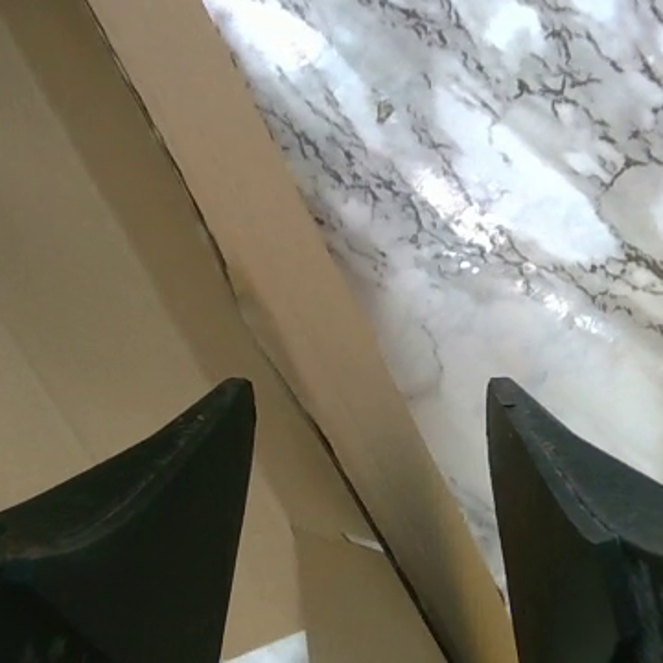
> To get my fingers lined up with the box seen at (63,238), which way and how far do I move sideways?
Left by 3.5 in
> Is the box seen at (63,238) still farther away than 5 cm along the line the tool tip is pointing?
Yes
